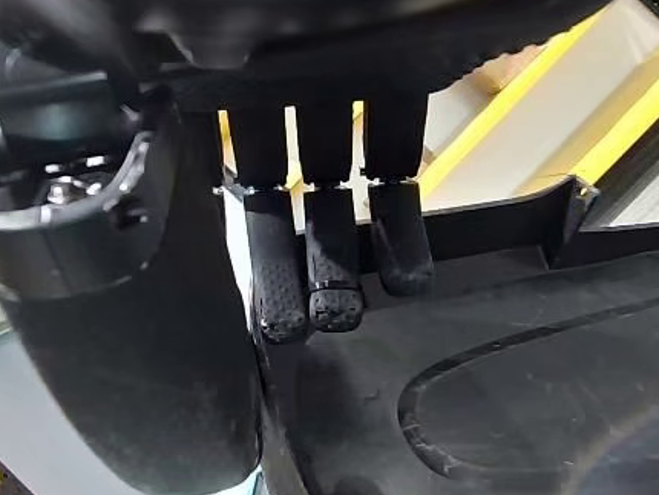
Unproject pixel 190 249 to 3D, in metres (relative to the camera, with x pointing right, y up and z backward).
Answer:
(-0.019, 0.000, -0.061)

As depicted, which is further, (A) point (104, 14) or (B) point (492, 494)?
(B) point (492, 494)

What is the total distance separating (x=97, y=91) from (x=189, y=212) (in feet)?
0.060

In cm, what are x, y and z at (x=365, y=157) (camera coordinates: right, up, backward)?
(1.0, 2.5, -13.0)

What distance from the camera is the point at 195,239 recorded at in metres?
0.061

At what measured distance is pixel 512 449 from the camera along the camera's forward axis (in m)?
0.166

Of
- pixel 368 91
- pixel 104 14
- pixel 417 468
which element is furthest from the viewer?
pixel 417 468

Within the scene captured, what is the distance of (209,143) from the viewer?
3.61 inches

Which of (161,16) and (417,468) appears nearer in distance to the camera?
(161,16)

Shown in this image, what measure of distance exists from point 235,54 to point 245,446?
0.227 ft

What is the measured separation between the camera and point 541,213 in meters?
0.199

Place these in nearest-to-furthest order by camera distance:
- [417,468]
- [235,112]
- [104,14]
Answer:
[104,14] < [235,112] < [417,468]

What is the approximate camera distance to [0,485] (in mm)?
715

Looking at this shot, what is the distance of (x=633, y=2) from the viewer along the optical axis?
1.492m

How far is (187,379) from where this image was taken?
7.1 centimetres

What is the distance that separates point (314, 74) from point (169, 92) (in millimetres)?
19

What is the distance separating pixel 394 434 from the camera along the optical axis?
0.477 feet

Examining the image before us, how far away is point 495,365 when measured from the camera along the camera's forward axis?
182mm

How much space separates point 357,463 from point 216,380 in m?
0.074

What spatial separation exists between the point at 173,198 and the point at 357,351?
11.1cm

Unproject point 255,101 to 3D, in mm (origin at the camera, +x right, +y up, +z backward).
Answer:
(-12, 23, -70)

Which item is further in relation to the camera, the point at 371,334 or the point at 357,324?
the point at 371,334
